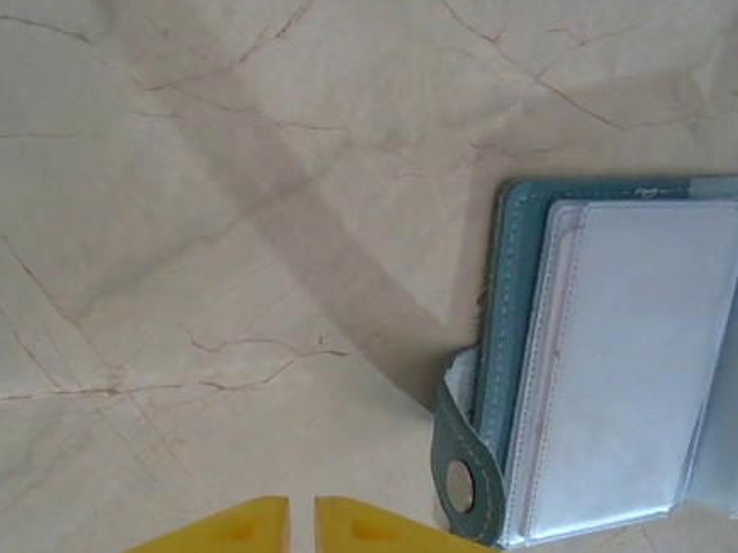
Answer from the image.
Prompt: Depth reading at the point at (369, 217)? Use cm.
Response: 14.6 centimeters.

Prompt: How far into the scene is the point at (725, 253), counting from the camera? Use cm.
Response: 18.3 centimeters.

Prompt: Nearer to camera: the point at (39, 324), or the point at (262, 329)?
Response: The point at (39, 324).

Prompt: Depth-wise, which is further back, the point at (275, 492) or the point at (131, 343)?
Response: The point at (275, 492).

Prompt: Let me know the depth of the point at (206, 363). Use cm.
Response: 13.8 centimeters.

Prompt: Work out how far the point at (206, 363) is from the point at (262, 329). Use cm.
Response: 1.4 centimeters.

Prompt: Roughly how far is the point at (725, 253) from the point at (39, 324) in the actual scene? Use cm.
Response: 16.8 centimeters.

